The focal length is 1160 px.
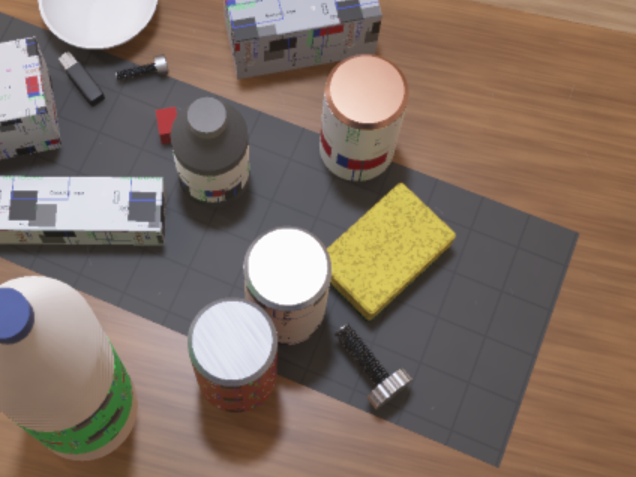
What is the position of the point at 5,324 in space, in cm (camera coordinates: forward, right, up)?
(65.2, -17.8, -4.9)

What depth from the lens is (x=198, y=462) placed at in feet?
3.08

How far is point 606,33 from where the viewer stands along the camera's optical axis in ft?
3.52

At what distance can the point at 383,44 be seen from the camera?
106.2 cm

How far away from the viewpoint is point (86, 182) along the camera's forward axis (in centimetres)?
96.7

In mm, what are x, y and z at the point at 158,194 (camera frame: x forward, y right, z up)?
(966, -134, 37)

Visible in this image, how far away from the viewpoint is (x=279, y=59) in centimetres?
102.4

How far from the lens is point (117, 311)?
97.5cm

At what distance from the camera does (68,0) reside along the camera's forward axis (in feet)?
3.47

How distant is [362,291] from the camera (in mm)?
956

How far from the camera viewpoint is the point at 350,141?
0.93 meters

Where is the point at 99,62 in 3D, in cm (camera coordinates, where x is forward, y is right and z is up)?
(104.5, -20.0, 16.1)
